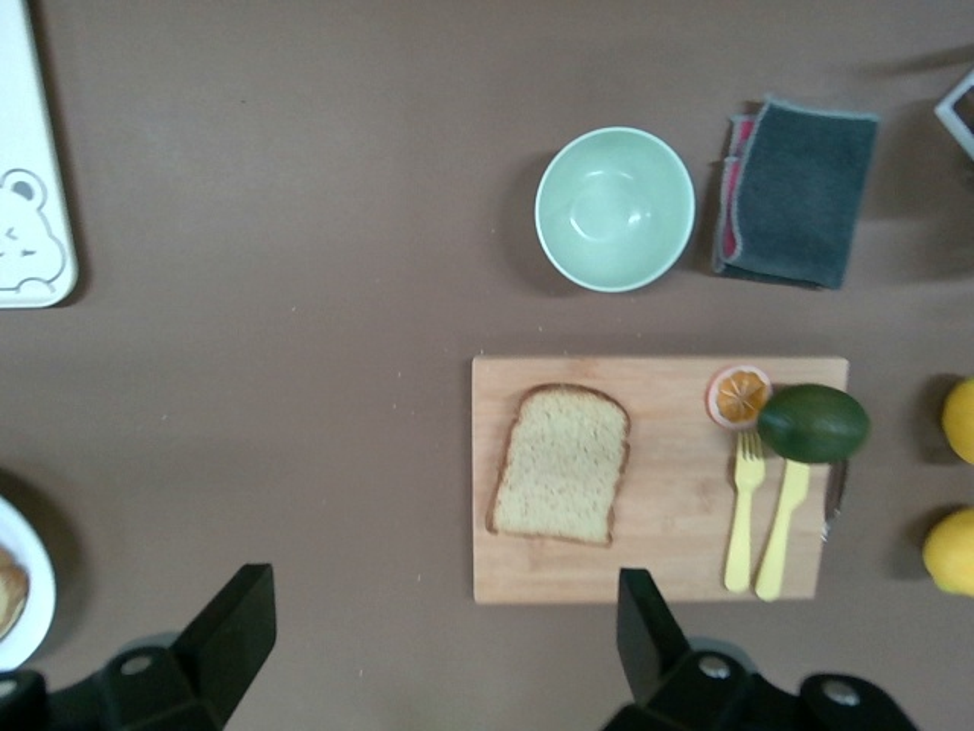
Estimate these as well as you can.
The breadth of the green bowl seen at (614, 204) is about 0.118 m.
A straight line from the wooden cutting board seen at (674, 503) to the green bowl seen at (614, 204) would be 0.273 m long.
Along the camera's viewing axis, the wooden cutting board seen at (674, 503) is 0.539 m out.
